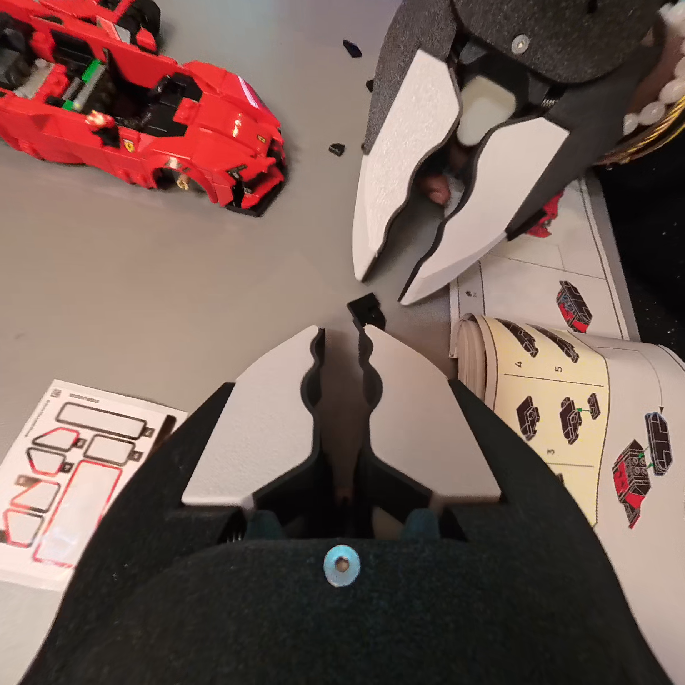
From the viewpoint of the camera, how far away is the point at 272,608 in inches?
1.74

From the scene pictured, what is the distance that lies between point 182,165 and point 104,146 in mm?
36

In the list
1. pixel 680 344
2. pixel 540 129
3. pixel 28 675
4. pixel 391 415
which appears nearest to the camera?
pixel 28 675

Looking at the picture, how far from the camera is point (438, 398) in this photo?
0.287ft

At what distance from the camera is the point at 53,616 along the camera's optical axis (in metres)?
0.10

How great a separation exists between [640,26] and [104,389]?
238 mm

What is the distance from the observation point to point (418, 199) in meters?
0.20

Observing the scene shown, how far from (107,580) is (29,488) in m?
0.10

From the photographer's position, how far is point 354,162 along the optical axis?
0.663ft

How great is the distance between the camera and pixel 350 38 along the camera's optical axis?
244mm

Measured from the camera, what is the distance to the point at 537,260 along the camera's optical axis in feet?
0.68

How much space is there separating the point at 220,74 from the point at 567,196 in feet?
0.81

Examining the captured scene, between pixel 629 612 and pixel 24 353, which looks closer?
pixel 629 612

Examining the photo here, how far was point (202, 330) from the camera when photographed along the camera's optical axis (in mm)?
145

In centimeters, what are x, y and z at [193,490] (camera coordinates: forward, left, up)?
(6.5, 3.2, -3.2)

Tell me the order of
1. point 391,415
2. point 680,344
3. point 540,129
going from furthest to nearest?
point 680,344 → point 540,129 → point 391,415

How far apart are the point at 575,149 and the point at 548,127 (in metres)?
0.01

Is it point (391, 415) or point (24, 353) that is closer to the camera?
point (391, 415)

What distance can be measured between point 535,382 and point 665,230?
0.18 m

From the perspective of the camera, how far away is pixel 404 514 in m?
0.07

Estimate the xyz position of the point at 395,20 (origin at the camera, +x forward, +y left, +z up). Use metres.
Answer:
(0.123, -0.020, 0.123)

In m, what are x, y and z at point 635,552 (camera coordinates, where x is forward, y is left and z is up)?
(0.143, -0.138, -0.099)
